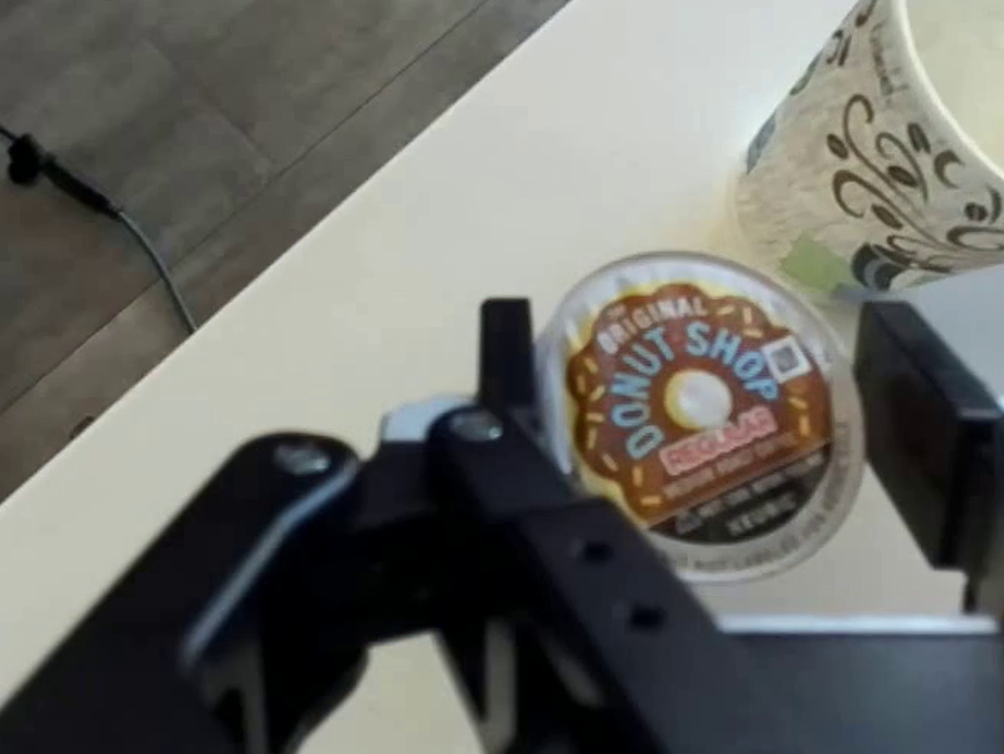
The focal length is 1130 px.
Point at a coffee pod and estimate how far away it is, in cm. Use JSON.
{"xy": [700, 404], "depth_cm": 16.2}
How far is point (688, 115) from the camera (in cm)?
33.9
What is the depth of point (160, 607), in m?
0.095
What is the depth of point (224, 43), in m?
1.244
